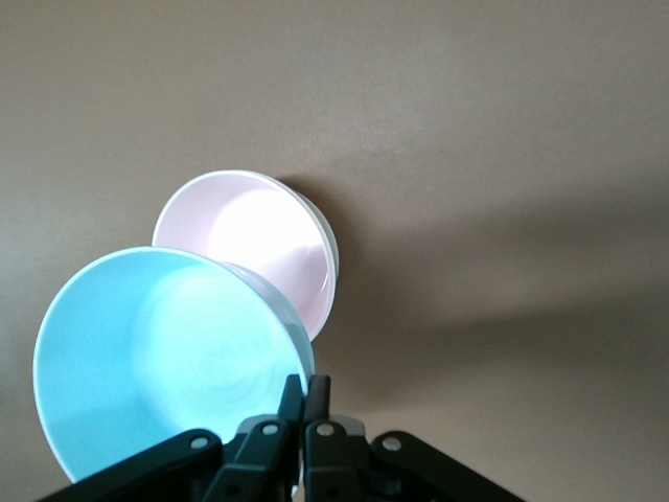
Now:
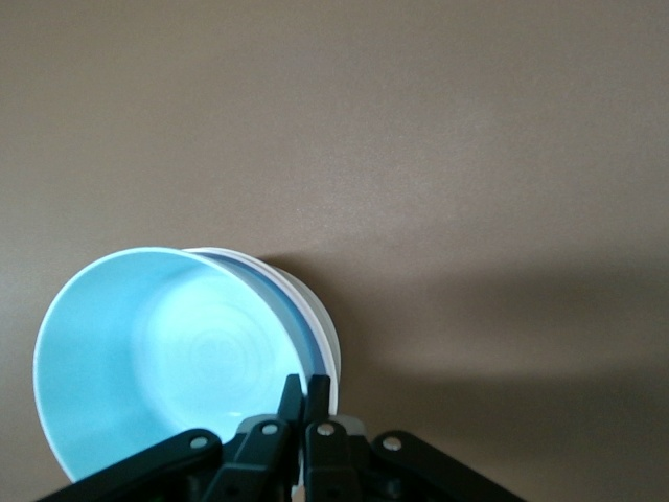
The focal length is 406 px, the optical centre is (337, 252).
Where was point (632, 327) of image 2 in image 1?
[560, 205]
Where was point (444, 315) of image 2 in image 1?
[418, 207]
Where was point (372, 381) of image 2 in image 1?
[365, 264]
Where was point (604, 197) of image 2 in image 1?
[540, 102]
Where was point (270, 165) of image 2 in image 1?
[272, 95]
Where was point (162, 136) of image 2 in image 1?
[178, 76]
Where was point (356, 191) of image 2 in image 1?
[344, 112]
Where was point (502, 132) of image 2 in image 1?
[459, 52]
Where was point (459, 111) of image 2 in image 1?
[424, 37]
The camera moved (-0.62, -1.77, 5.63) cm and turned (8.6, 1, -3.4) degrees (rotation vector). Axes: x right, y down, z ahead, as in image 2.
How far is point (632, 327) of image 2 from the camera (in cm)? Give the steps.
Match in image 1: (560, 205)
Lens distortion: small
With the camera's turn undone = (560, 205) rotated by (-8.6, -1, 3.4) degrees = (551, 279)
Shift in x = 551 - 632 = -81 px
Pixels from centre = 551 - 337 = 214 px
Depth = (focal length * move right - pixels from centre * move ahead) / shift = (406 * (-0.62) - 214 * 5.63) / (-81) = (-251.72 - 1204.82) / (-81) = -1456.54 / (-81) = 18.0 cm
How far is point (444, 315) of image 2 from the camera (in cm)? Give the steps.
Match in image 1: (418, 207)
Lens distortion: small
With the camera's turn undone = (418, 207) rotated by (-8.6, -1, 3.4) degrees = (411, 273)
Shift in y = 273 - 315 = -42 px
Pixels from centre = 273 - 252 = 21 px
Depth = (focal length * move down - pixels from centre * move ahead) / shift = (406 * (-1.77) - 21 * 5.63) / (-42) = (-718.62 - 118.23) / (-42) = -836.85 / (-42) = 19.9 cm
